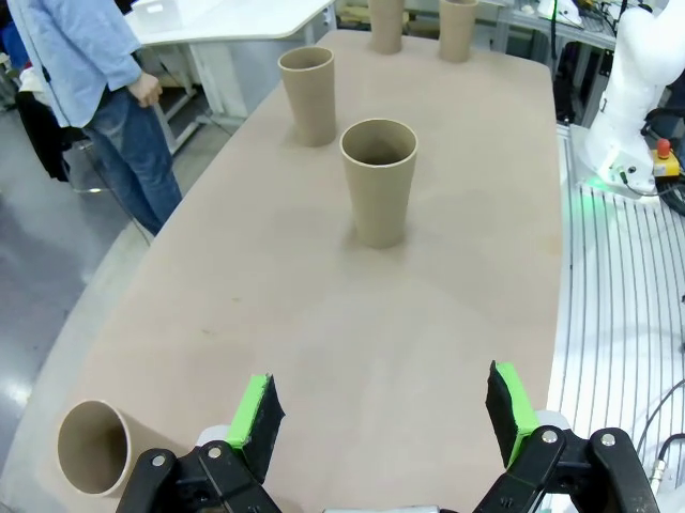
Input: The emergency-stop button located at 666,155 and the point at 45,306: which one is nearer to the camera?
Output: The emergency-stop button located at 666,155.
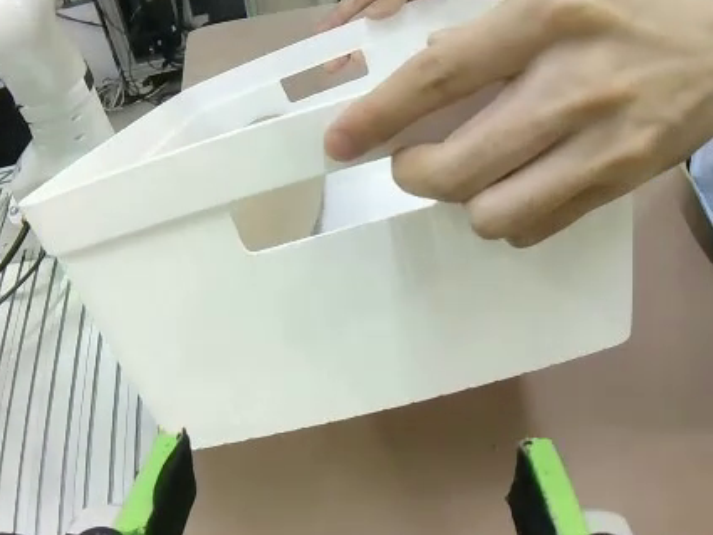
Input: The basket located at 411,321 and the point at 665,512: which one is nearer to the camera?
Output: The basket located at 411,321.
